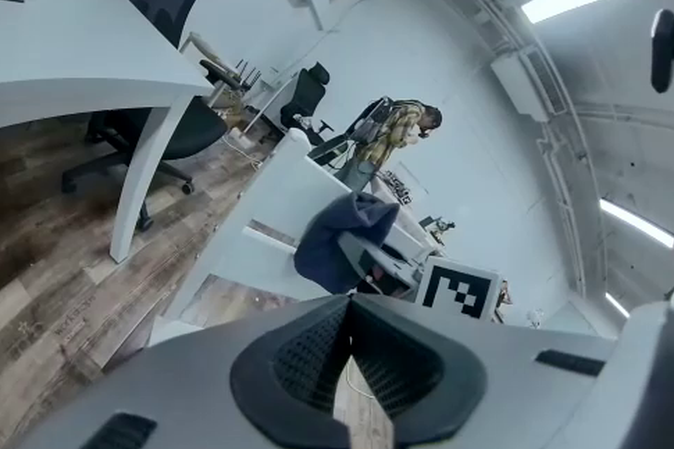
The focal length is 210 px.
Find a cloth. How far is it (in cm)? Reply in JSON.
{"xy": [359, 214], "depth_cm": 23.1}
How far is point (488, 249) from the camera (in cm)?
319.3
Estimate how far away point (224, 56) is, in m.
1.43
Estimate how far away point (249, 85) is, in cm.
176.0
